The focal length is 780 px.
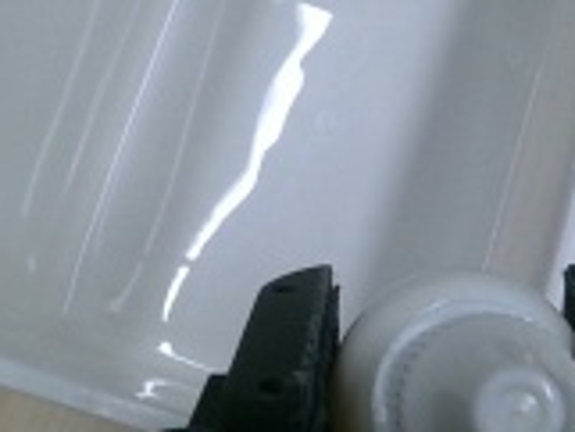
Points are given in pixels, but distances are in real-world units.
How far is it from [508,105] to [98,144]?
160 millimetres

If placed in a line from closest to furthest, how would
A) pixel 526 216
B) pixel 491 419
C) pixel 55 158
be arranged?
pixel 491 419 → pixel 526 216 → pixel 55 158

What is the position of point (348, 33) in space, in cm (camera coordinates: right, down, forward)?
(2.5, -7.2, 31.5)

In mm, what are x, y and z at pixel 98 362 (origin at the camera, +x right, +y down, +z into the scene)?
(-68, 54, 291)

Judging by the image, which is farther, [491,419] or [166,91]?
[166,91]

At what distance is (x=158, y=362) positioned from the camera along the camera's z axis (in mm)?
293

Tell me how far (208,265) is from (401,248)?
73 mm

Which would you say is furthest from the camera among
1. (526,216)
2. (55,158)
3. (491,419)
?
(55,158)

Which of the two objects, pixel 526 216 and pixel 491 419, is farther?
pixel 526 216

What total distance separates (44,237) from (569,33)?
0.711 feet

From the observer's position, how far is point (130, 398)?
0.541 ft

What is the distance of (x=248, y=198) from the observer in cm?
30.4

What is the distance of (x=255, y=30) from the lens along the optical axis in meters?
0.32

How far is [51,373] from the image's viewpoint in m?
0.17

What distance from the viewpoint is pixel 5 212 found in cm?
27.9

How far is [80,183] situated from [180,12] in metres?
0.08

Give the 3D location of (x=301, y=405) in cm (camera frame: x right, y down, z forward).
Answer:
(0.2, 1.9, 7.5)

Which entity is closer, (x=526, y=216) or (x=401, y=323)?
(x=401, y=323)

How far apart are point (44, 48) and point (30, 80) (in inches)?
0.53

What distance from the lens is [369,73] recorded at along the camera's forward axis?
1.015ft

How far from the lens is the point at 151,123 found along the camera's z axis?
318 mm

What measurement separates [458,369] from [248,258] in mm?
220

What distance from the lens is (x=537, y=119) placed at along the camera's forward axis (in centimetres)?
29.4
